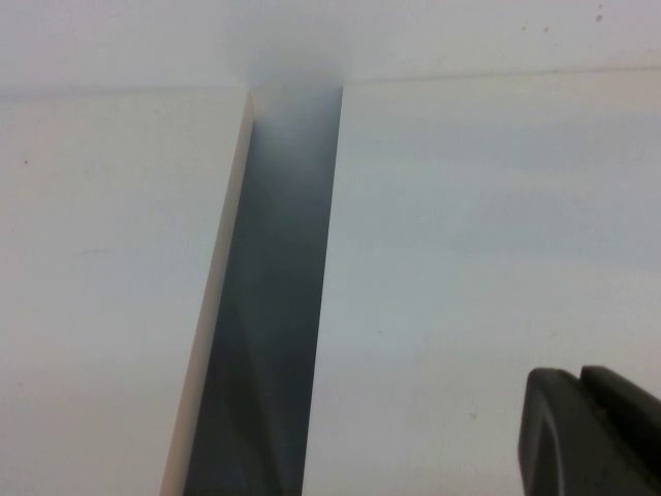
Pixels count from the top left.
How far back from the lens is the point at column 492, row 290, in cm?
~37.9 cm
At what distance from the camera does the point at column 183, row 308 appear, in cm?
~38.8 cm
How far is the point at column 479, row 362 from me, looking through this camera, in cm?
~34.1 cm
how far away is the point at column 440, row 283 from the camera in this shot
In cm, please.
~38.5 cm
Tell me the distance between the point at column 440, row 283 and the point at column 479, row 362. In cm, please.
~6.2 cm
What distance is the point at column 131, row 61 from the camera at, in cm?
~60.9 cm
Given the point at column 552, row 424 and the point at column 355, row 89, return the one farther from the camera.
the point at column 355, row 89
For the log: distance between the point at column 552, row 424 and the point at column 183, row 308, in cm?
~32.1 cm
